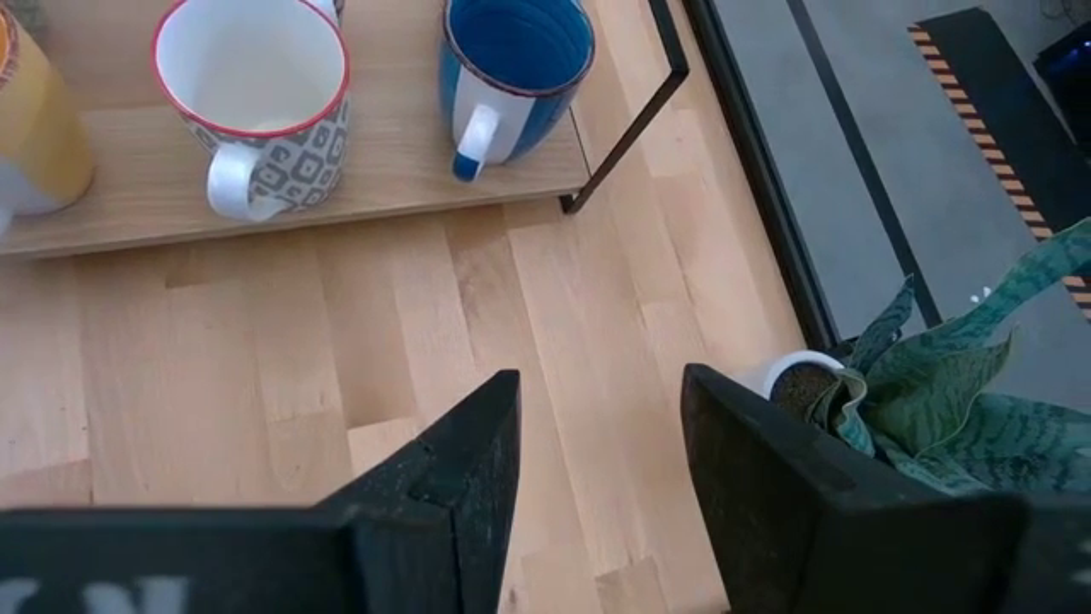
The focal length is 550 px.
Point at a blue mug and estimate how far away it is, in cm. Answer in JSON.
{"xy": [517, 53], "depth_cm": 35.0}
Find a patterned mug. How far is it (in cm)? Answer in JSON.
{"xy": [248, 57], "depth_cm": 26.9}
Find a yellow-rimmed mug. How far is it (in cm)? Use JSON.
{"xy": [46, 167], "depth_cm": 27.2}
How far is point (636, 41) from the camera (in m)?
0.53
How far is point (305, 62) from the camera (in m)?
0.28
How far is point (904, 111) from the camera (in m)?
2.06
